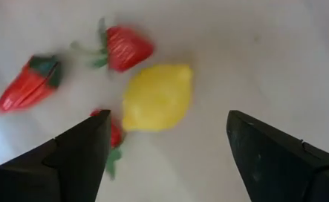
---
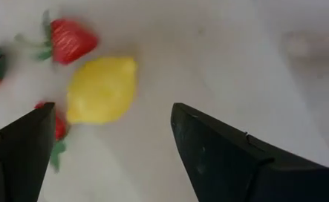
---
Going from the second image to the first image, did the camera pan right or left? left
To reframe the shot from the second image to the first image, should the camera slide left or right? left
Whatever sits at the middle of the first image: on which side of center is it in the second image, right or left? left
